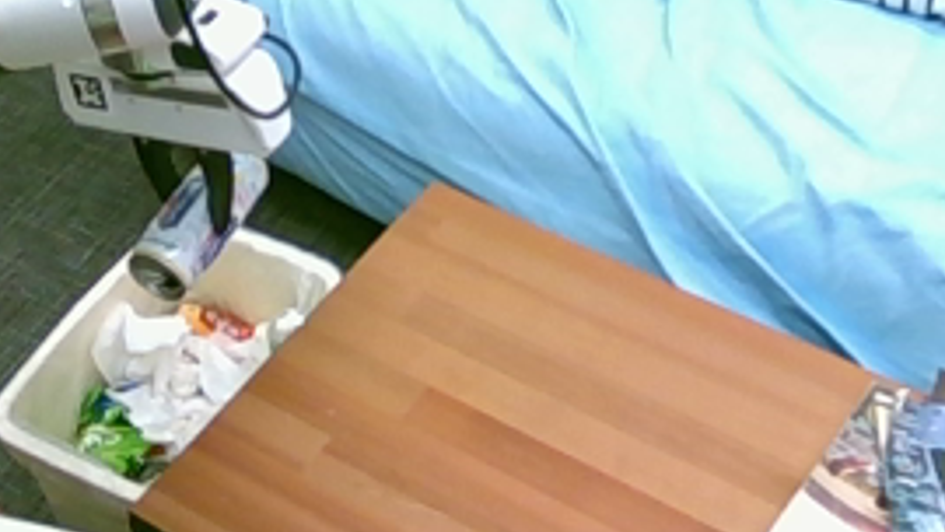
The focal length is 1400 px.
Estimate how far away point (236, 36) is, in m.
1.015
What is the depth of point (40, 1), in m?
0.889
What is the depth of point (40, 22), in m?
0.894
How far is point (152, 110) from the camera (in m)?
1.084
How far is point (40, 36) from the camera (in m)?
0.901
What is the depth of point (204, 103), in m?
1.054
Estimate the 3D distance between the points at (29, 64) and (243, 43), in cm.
16.5
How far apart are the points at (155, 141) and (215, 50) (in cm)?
14.6
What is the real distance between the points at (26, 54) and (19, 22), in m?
0.025
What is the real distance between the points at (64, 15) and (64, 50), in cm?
2.9
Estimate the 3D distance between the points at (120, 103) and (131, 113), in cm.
1.1
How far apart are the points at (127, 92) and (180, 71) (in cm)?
7.5
